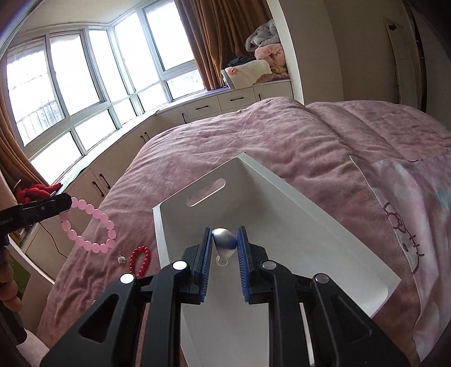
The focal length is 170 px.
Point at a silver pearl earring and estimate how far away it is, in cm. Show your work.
Position in the image: (224, 243)
Edges: (223, 228), (228, 260)
Size in the image = sqrt((228 - 223)^2 + (260 - 228)^2) = 32 px
Actual size: about 2.3 cm
Depth = focal length * actual size / size in the image = 170 * 2.3 / 32 = 12.2 cm
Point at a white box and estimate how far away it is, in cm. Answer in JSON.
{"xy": [282, 226], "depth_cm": 25.8}
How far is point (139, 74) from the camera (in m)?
1.888
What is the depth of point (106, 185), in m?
1.005
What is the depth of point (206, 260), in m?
0.084
